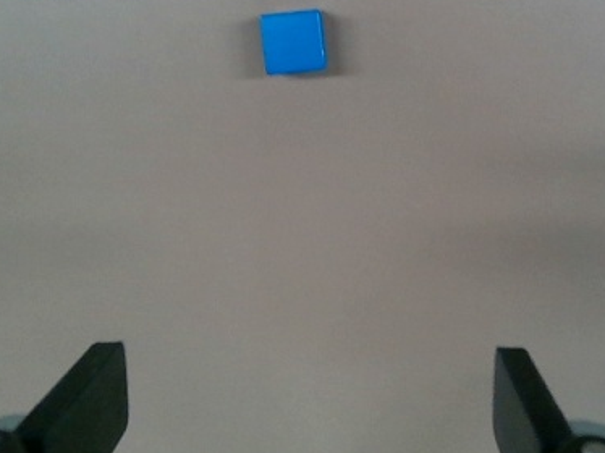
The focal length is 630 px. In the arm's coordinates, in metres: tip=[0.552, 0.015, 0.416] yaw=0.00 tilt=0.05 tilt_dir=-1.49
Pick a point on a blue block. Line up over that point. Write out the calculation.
Blue block: at (291, 34)
Going straight down, the gripper lands at: (340, 124)
Offset right in the picture ≈ -0.038 m
Offset up in the picture ≈ 0.081 m
Picture right, in the arm's axes = (cos(yaw), sin(yaw)) = (cos(0.00), sin(0.00)) = (1.000, 0.000)
Picture up, in the arm's axes = (-sin(yaw), cos(yaw)) = (0.000, 1.000)
Move = offset right · picture right + offset up · picture up = -0.038 · (1.000, 0.000) + 0.081 · (0.000, 1.000) = (-0.038, 0.081) m
Target = tip + move = (0.552, 0.015) + (-0.038, 0.081) = (0.514, 0.096) m
Distance to move = √((-0.038)² + 0.081²) = 0.089 m
Lined up already (within 0.02 m)? 0.089 ≥ 0.02, so no
